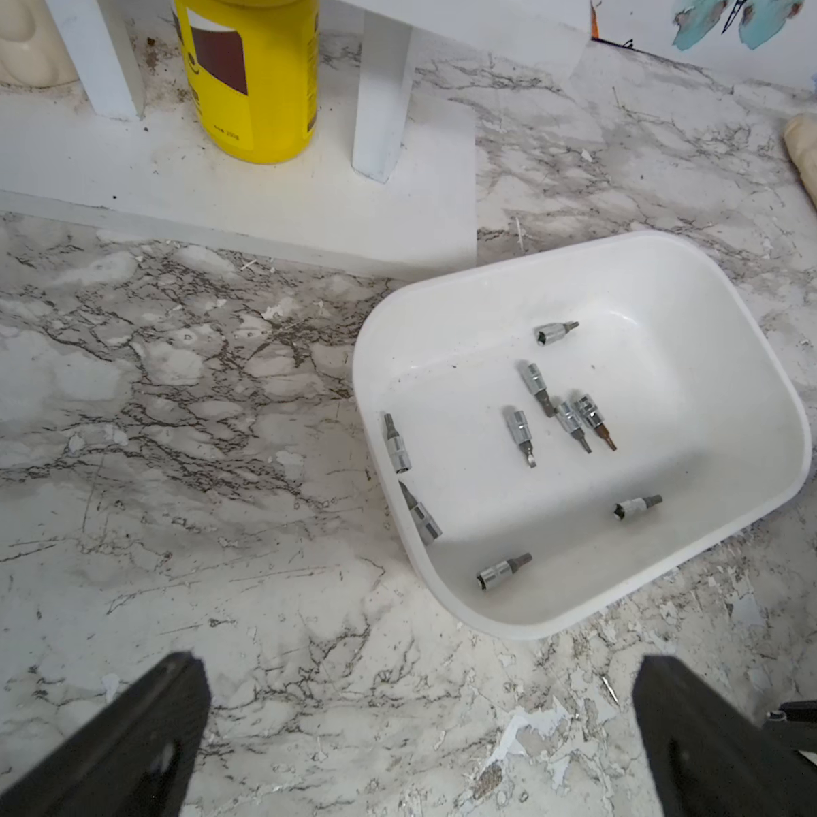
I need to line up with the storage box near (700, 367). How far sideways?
right 19.4 cm
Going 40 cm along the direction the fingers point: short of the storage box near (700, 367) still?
no
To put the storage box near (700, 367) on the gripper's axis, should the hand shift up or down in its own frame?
down
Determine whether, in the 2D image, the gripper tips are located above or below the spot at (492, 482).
below
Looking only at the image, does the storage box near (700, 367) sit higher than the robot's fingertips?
yes
